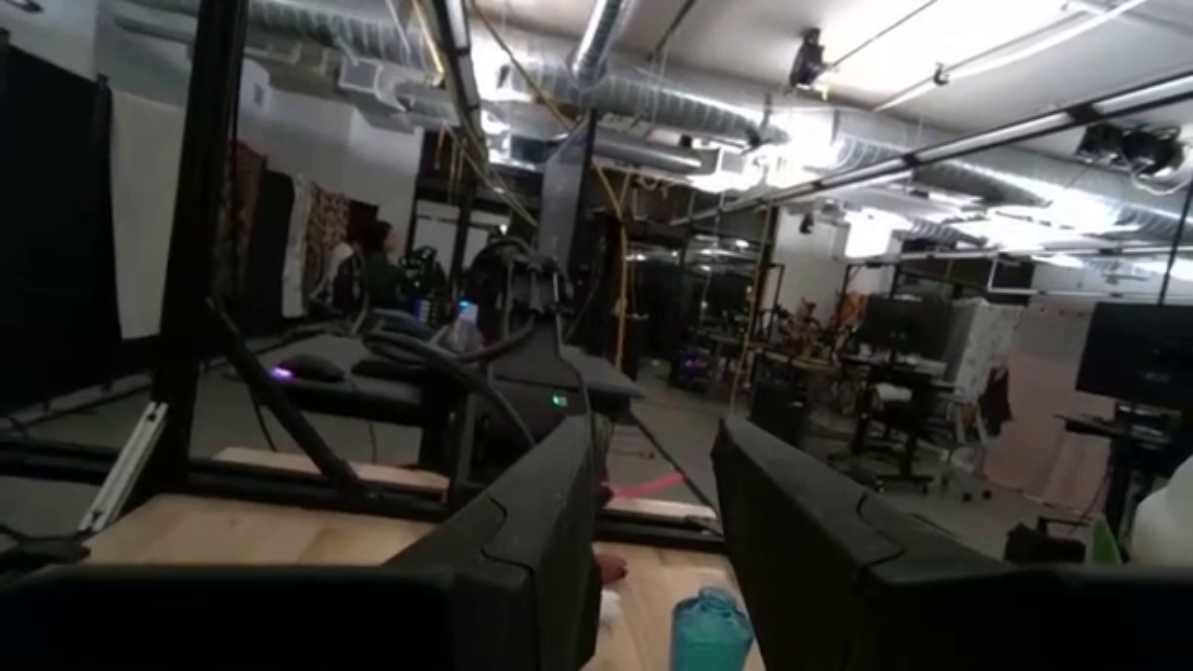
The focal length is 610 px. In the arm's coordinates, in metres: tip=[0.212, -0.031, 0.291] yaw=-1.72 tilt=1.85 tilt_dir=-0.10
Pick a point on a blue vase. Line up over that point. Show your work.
Blue vase: pixel (711, 625)
Going straight down, the gripper lands: below the picture
Gap right in the picture ≈ 0.119 m
Gap up in the picture ≈ 0.361 m
Picture right, in the arm's axes = (cos(yaw), sin(yaw)) = (cos(-1.72), sin(-1.72)) = (-0.149, -0.989)
Picture up, in the arm's axes = (-sin(yaw), cos(yaw)) = (0.989, -0.149)
Move = gap right × picture right + gap up × picture up = 0.119 × (-0.149, -0.989) + 0.361 × (0.989, -0.149) = (0.339, -0.171) m
Target = tip + move = (0.212, -0.031) + (0.339, -0.171) = (0.551, -0.202) m
Distance to move = √(0.339² + (-0.171)²) = 0.380 m
Lined up before the move (within 0.02 m)? 0.380 ≥ 0.02, so no
